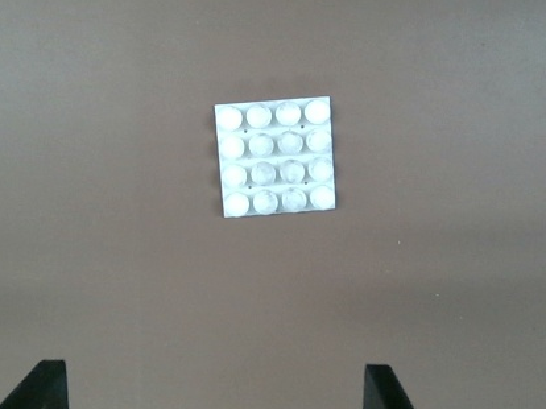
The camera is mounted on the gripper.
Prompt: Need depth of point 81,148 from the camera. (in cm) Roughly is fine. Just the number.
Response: 56

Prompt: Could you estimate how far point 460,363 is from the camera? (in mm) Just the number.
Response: 624

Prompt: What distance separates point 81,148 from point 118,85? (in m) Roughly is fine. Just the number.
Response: 0.08

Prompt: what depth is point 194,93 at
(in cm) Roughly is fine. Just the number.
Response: 56

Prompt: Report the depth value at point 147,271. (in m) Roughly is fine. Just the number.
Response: 0.59

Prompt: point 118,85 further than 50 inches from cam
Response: No.

